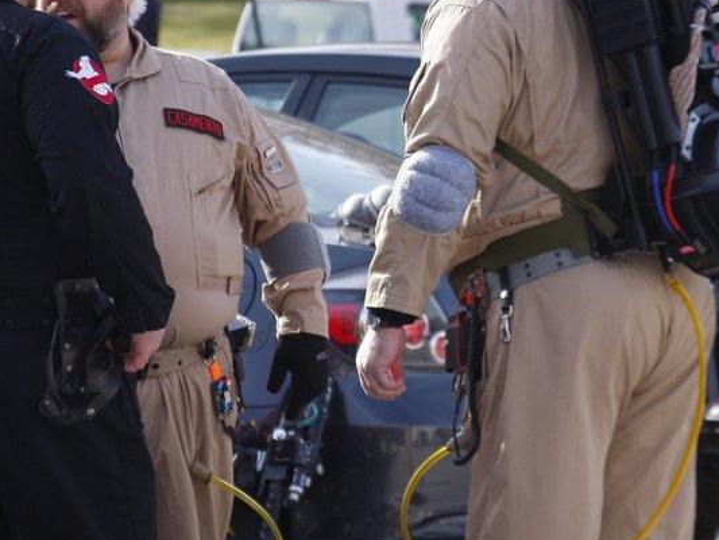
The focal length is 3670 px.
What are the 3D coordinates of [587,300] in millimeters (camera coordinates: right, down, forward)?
(473, 63, 7621)

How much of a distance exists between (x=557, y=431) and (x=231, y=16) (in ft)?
185

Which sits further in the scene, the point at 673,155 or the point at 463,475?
the point at 463,475

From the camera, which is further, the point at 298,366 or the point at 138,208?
the point at 298,366

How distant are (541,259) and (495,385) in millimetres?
282

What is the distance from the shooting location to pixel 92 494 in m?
6.78

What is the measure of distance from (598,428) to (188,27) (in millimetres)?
53831

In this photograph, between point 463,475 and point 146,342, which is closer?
point 146,342

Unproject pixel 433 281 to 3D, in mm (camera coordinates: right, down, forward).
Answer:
(152, 24, 7535)

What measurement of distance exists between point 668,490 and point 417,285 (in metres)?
0.84

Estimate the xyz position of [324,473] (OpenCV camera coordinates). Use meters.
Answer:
(-0.09, 0.52, 9.39)

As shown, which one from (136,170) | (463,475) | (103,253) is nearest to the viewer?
(103,253)

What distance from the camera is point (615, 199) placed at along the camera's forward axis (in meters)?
7.65

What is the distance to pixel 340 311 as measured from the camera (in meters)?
9.58

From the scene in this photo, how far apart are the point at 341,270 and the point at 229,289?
1794 millimetres

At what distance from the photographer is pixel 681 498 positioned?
7995 mm

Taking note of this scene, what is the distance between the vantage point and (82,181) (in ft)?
21.2

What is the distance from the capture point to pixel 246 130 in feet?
27.1

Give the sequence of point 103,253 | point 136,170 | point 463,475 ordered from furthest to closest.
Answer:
1. point 463,475
2. point 136,170
3. point 103,253

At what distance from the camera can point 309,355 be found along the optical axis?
826 centimetres

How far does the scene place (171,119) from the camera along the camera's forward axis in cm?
794

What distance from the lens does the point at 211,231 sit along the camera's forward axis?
7.97 metres

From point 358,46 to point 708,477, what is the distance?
3182 mm
